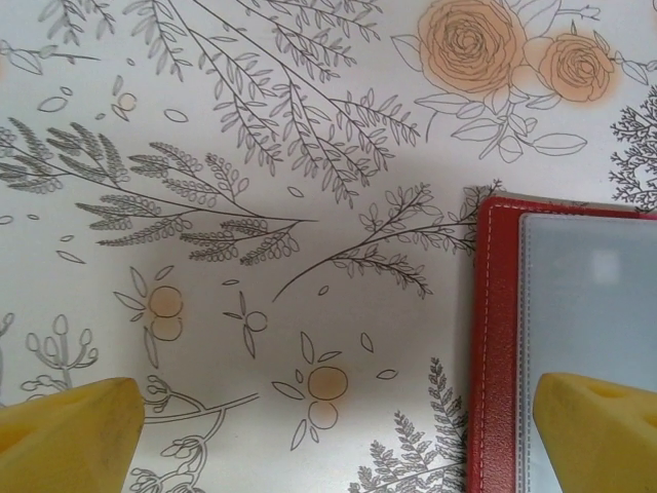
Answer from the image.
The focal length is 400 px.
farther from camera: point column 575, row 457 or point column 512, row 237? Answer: point column 512, row 237
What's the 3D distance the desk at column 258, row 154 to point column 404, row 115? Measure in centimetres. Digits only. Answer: 5.3
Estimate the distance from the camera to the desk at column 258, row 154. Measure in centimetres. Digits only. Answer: 13.4
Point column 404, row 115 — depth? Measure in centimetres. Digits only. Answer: 13.9
